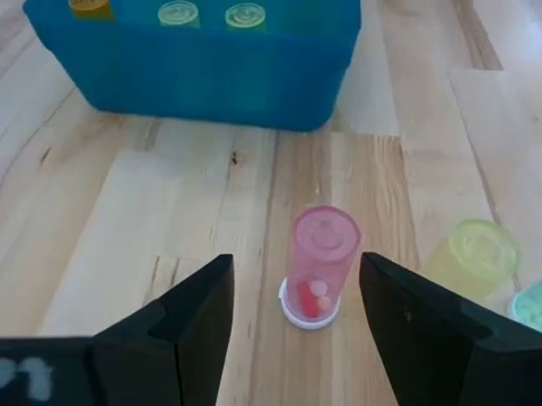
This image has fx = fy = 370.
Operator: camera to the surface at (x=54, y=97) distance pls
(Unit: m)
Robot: 0.257
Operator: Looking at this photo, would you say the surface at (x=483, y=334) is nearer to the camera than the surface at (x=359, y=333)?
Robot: yes
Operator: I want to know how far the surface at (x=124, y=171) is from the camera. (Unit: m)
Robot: 0.218
